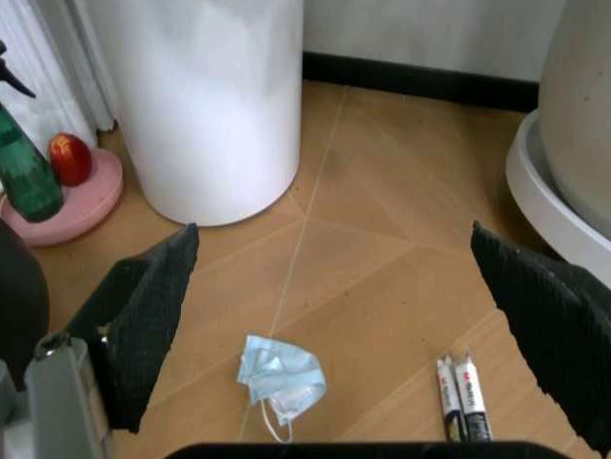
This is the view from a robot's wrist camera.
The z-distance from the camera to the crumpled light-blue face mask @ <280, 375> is 415 millimeters.
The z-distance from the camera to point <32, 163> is 552 millimeters.
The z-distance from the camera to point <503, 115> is 813 millimeters.
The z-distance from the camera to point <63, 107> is 621 millimeters.
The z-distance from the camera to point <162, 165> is 520 millimeters.
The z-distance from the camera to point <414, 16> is 792 millimeters.
